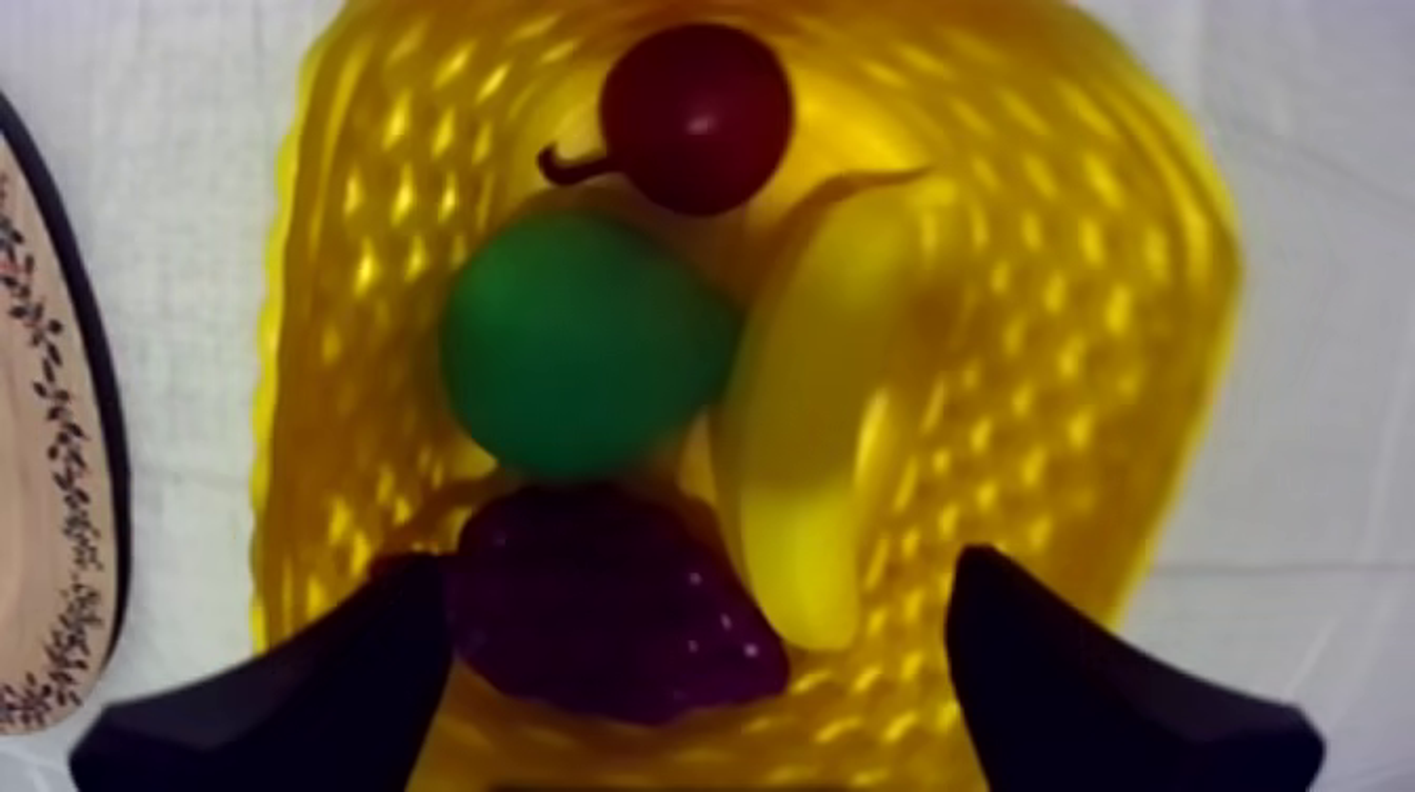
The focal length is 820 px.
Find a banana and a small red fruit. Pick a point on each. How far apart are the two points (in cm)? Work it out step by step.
Banana: pixel (832, 422), depth ≈ 21.1 cm
Small red fruit: pixel (695, 114), depth ≈ 16.8 cm
Gap across the image ≈ 7.5 cm
Depth gap = 21.1 - 16.8 = 4.3 cm
Distance = sqrt(gap across the image^2 + depth gap^2) = sqrt(7.5^2 + 4.3^2) = 8.6 cm
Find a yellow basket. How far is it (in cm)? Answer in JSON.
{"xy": [1055, 276], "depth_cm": 19.3}
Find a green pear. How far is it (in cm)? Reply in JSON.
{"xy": [578, 346], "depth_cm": 16.9}
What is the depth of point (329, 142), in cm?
11.5
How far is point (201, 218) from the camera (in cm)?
20.0
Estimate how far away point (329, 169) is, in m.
0.118
